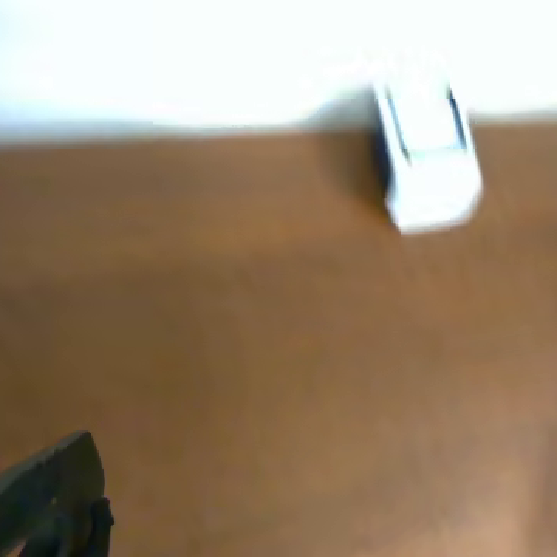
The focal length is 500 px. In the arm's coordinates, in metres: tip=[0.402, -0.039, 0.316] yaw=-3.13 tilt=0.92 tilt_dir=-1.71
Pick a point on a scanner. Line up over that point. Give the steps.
Scanner: pixel (427, 155)
Spot straight below the gripper: (269, 504)
Error right in the picture: about 0.123 m
Error up in the picture: about 0.304 m
Picture right, in the arm's axes = (cos(yaw), sin(yaw)) = (cos(-3.13), sin(-3.13)) = (-1.000, -0.012)
Picture up, in the arm's axes = (-sin(yaw), cos(yaw)) = (0.012, -1.000)
Move = error right * picture right + error up * picture up = 0.123 * (-1.000, -0.012) + 0.304 * (0.012, -1.000) = (-0.119, -0.305) m
New position = tip + move = (0.402, -0.039) + (-0.119, -0.305) = (0.283, -0.344) m
Length of the move = sqrt((-0.119)^2 + (-0.305)^2) = 0.327 m
Lined up before moving (within 0.02 m)? 0.327 >= 0.02, so no
